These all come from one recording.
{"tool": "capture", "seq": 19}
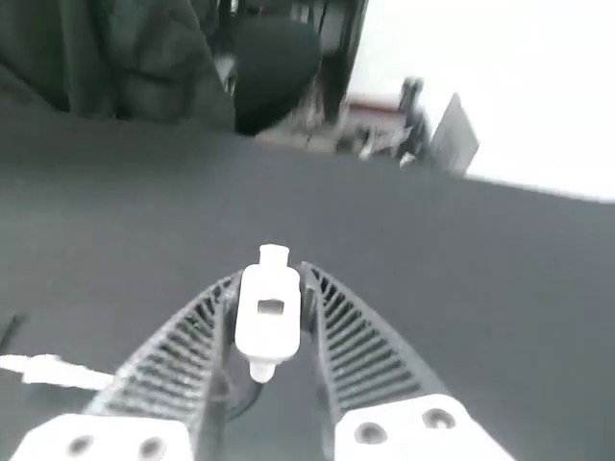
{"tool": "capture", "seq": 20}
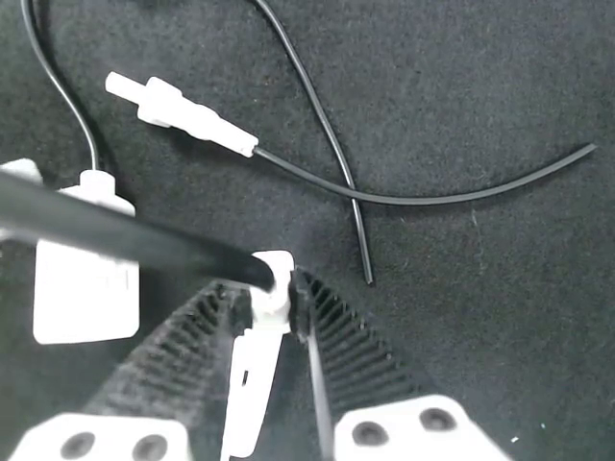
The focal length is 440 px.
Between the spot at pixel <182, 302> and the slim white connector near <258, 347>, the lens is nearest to the slim white connector near <258, 347>.
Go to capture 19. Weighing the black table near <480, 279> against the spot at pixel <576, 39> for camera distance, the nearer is the black table near <480, 279>.
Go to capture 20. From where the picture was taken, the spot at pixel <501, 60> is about 15.8 centimeters away.
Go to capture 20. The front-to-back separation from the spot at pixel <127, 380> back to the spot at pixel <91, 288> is 5.3 centimeters.
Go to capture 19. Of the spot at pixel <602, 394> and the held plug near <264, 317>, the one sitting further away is the spot at pixel <602, 394>.
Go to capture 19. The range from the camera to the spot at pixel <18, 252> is 30.0 centimeters.
